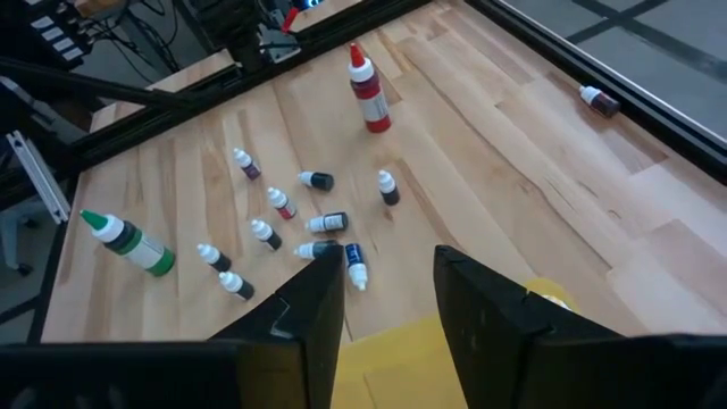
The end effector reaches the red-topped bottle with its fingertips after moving 0.1 in left, 0.9 in up and 14.1 in forward.
